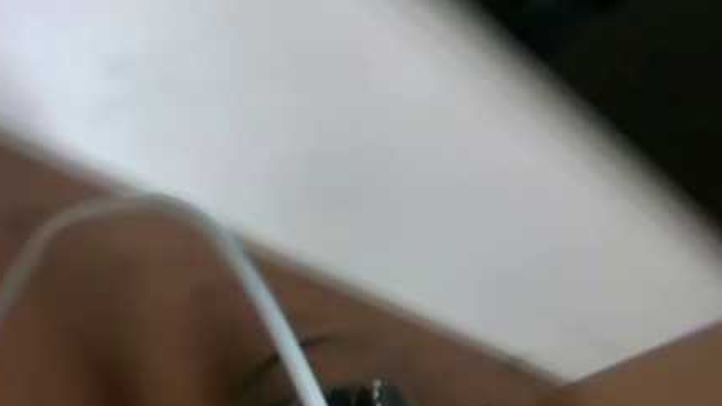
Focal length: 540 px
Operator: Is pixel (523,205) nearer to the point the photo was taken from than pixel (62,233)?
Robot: no
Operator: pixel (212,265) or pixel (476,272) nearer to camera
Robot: pixel (212,265)
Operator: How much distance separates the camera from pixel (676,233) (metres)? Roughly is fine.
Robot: about 0.76m
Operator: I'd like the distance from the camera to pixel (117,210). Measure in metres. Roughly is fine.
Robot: about 0.60m
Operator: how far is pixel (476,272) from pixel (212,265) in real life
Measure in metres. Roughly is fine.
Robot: about 0.38m
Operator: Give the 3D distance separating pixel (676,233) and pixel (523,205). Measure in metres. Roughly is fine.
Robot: about 0.25m
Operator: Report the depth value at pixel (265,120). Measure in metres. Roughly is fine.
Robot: about 0.57m
